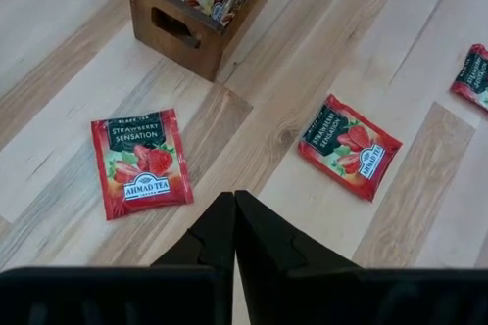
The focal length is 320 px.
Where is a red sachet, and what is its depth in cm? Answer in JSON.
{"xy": [142, 169], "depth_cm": 23.5}
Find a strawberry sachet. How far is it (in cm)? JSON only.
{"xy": [486, 81], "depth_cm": 30.0}
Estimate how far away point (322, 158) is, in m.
0.259
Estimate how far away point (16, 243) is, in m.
0.217
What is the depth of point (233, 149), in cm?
25.4
